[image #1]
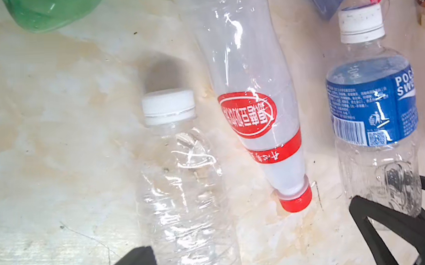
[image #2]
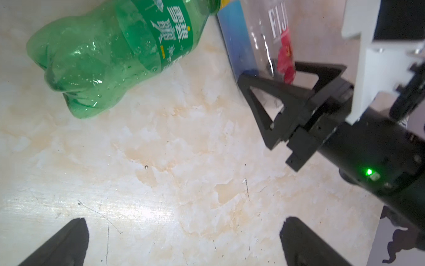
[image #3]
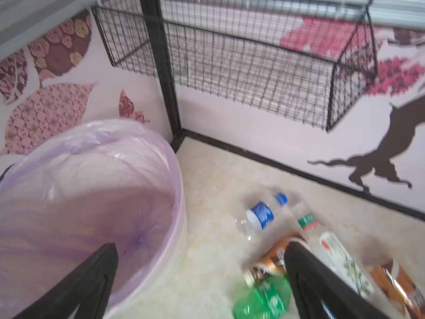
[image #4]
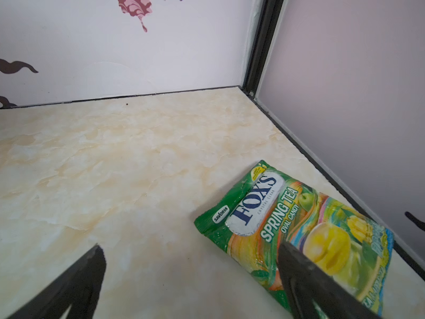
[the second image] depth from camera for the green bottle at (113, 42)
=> 11.8 cm
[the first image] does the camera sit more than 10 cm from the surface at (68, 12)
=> yep
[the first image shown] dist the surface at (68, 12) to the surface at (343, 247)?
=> 32.3 cm
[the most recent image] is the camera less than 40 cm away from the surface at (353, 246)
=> yep
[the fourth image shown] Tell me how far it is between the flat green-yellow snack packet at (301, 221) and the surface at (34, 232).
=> 27.7 cm
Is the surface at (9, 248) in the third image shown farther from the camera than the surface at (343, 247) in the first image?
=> nope
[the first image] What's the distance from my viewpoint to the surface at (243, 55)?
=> 19.3 cm
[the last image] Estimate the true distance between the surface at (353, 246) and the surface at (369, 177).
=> 16.1 cm
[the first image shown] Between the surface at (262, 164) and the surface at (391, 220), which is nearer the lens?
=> the surface at (391, 220)
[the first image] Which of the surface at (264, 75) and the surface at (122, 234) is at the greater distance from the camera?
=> the surface at (122, 234)
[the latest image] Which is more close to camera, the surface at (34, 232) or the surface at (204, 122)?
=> the surface at (34, 232)
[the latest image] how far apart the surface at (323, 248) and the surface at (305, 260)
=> 12.1 cm
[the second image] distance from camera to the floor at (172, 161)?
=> 22.5 cm
